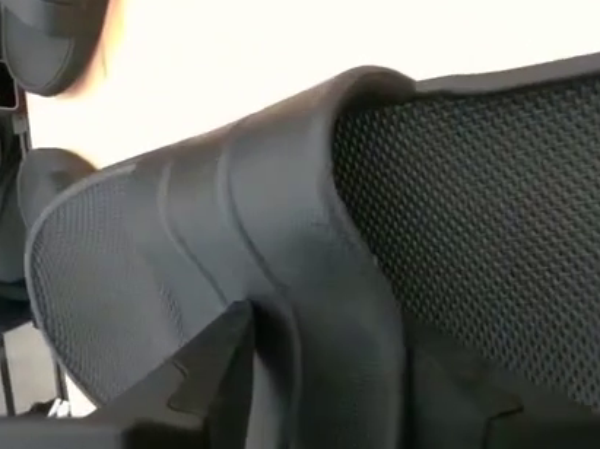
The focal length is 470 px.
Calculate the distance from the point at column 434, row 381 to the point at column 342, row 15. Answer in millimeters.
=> 241
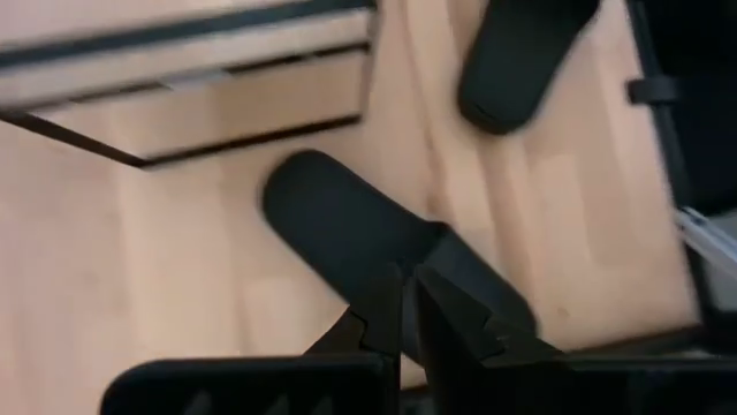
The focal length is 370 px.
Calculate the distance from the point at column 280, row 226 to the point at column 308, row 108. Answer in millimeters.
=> 113
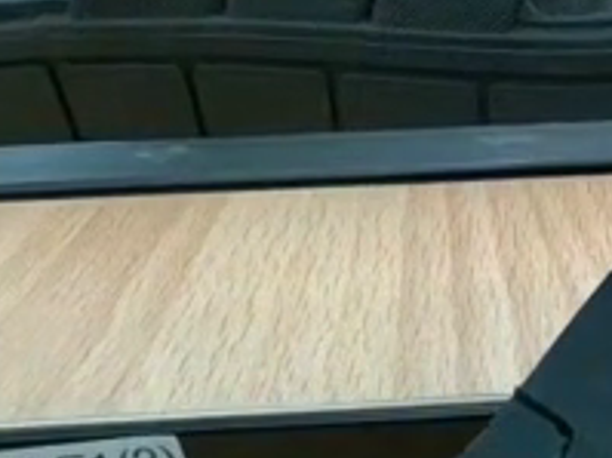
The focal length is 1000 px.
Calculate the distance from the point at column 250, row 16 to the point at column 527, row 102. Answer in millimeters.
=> 49
